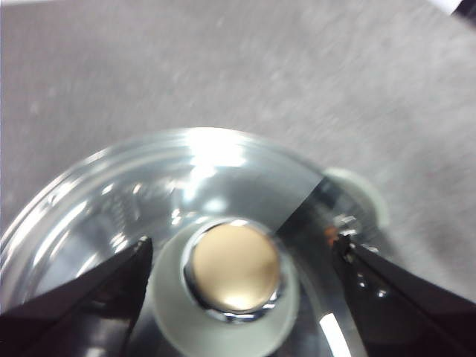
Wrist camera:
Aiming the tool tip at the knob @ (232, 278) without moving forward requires 0.2 inches to the left and 0.6 inches down.
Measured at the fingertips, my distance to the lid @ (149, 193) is 4.9 inches.
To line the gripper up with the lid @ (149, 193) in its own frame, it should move 2.6 inches to the left and 0.8 inches down.
